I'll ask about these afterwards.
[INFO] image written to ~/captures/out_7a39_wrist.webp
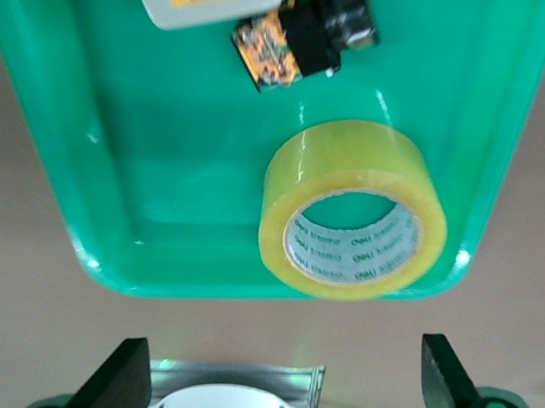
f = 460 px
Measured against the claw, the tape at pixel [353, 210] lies right.
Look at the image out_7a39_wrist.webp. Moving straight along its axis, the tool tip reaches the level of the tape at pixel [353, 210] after 16 cm.
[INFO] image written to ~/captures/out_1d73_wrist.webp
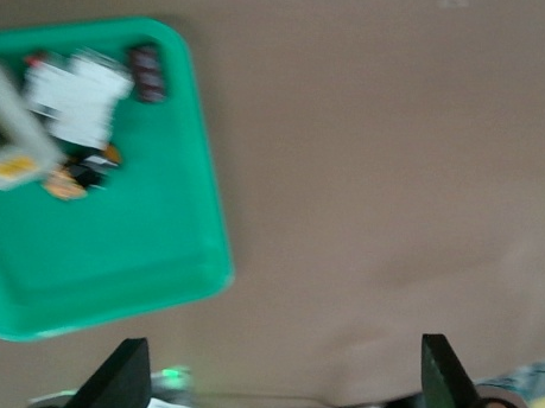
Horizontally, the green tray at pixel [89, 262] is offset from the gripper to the left.
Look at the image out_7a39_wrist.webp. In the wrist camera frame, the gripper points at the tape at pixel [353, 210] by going up.
